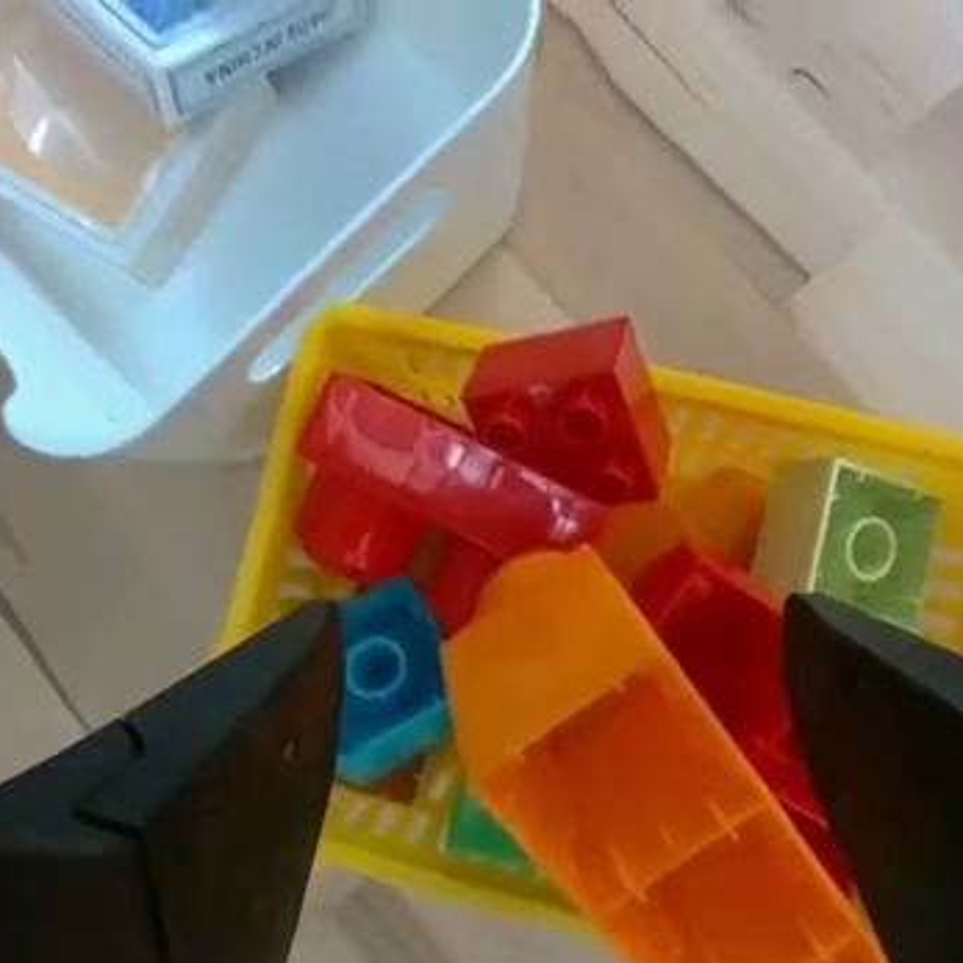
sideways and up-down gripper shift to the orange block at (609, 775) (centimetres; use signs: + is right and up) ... (0, -2)
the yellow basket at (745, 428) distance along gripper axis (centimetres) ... 8
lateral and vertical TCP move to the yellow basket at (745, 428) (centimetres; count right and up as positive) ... (4, 0)
